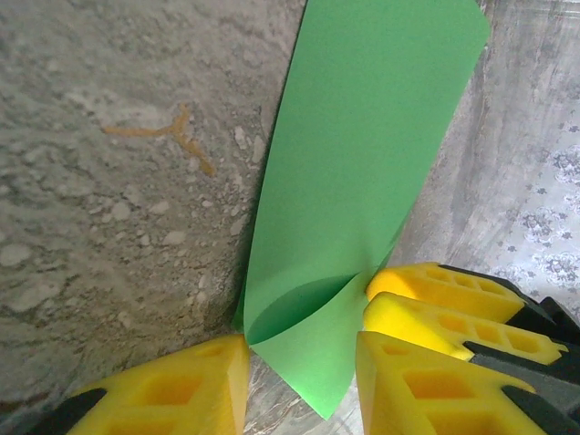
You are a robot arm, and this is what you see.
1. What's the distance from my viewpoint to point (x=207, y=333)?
8.7 cm
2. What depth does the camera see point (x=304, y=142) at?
8.4 cm
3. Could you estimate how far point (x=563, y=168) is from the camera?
61.2 cm
